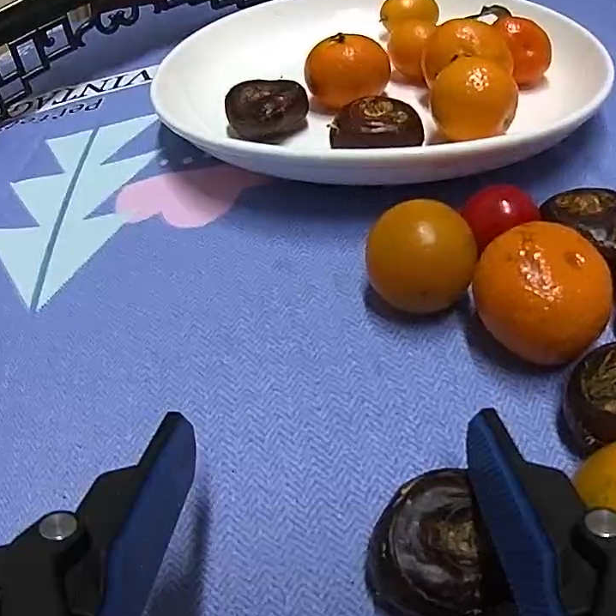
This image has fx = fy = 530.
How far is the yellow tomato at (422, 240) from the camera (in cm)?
17.2
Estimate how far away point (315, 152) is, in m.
0.188
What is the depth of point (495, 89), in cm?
20.7
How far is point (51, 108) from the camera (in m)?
0.354
